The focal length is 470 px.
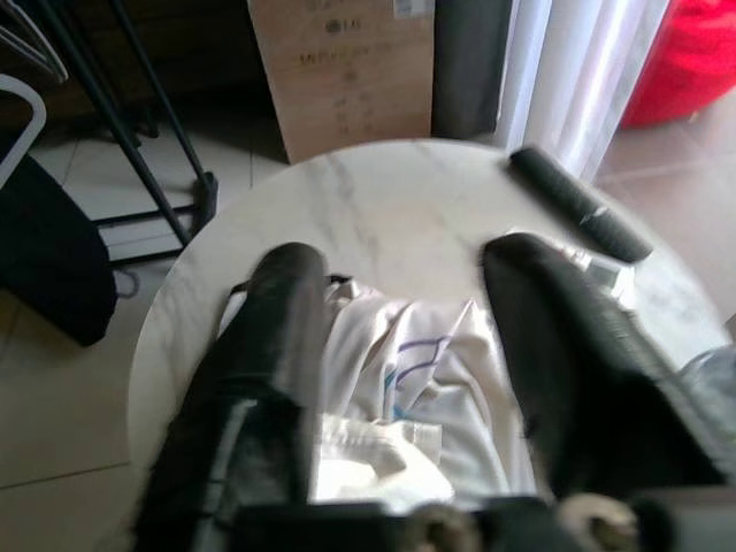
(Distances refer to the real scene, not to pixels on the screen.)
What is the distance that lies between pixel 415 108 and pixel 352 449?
38.72 inches

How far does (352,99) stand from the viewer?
106.5cm

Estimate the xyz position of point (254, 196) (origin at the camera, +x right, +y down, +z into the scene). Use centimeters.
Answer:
(-13.4, -8.5, 52.0)

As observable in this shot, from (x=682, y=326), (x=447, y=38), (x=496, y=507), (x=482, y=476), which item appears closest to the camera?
(x=496, y=507)

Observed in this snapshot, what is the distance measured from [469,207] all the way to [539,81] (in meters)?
0.596

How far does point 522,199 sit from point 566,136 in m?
0.493

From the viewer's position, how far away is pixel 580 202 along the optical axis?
1.479 ft

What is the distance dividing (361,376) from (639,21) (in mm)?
750

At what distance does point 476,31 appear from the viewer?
91.1 cm

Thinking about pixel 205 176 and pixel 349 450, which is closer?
pixel 349 450

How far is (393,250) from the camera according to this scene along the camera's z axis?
447mm

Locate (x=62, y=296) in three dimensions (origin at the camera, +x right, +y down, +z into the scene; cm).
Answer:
(-55.8, 4.4, 82.1)

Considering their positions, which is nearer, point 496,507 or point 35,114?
point 496,507

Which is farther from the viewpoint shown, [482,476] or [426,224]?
[426,224]

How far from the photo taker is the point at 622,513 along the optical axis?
2.37 inches

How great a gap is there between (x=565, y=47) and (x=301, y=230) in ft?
2.135

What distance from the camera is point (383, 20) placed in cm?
91.4

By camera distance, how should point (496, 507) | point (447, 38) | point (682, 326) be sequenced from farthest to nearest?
point (447, 38) → point (682, 326) → point (496, 507)

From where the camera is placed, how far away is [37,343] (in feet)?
3.170

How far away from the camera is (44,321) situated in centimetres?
99.8

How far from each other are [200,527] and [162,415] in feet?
1.173

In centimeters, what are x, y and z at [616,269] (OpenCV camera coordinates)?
(22.0, -0.2, 41.8)

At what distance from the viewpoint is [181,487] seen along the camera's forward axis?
6.3 cm
